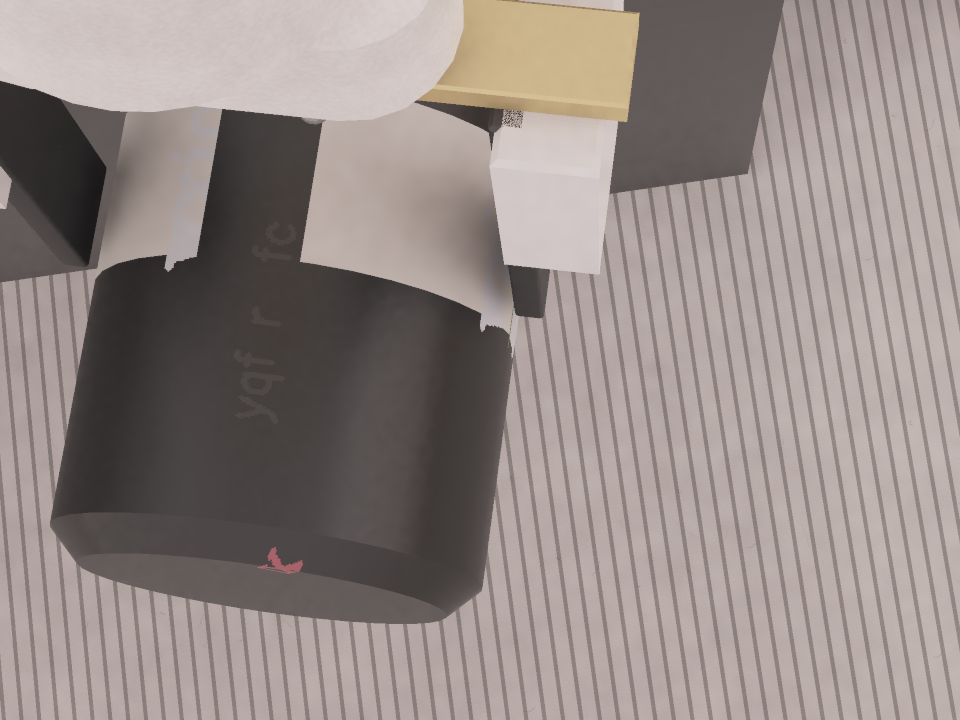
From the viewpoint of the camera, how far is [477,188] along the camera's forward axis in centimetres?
37.6

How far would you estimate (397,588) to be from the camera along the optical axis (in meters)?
0.361

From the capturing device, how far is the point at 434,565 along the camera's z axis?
1.188 feet

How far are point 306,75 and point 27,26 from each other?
1.88 inches

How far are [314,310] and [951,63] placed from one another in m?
1.045

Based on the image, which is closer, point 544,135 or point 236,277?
point 544,135

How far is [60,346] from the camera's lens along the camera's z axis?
1339mm

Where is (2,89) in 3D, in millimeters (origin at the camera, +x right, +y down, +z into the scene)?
(-77, -44, 331)

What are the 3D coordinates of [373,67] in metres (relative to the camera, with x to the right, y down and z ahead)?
(-0.014, -0.038, 0.264)

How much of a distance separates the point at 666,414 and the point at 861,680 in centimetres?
20.4

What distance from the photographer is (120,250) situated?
1.233 ft

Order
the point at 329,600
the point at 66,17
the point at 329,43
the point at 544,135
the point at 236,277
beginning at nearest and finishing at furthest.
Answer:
the point at 66,17 → the point at 329,43 → the point at 544,135 → the point at 236,277 → the point at 329,600

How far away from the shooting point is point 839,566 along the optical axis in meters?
1.278

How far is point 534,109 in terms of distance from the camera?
0.289 m

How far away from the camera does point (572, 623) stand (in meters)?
1.284

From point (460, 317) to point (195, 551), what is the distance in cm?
6.3

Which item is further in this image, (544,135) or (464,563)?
(464,563)

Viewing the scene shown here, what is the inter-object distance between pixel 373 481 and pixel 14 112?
86 millimetres

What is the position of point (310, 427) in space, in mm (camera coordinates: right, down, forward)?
(-29, 12, 352)

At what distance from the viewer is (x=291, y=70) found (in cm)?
26.5

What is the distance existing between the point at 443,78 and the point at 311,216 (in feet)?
0.260

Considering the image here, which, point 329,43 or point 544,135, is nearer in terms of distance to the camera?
point 329,43

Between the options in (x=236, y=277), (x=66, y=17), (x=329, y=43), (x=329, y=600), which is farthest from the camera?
(x=329, y=600)
